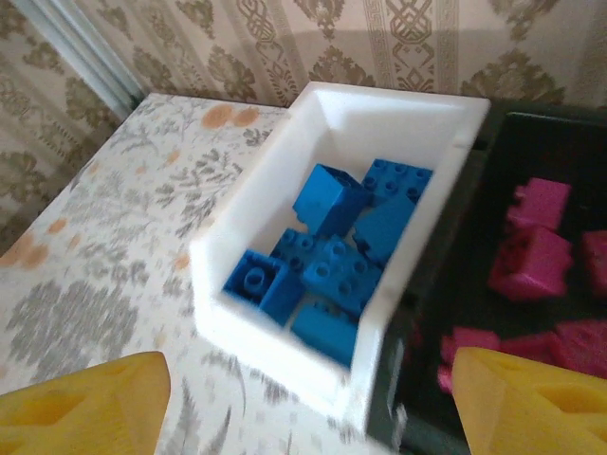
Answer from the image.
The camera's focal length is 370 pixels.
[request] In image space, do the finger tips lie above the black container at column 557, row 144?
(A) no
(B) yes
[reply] A
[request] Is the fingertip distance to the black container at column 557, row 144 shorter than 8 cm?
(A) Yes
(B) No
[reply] B
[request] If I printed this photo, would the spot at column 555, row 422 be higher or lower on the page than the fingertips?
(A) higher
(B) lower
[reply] B
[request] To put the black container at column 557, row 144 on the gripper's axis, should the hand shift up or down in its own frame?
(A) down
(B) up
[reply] B
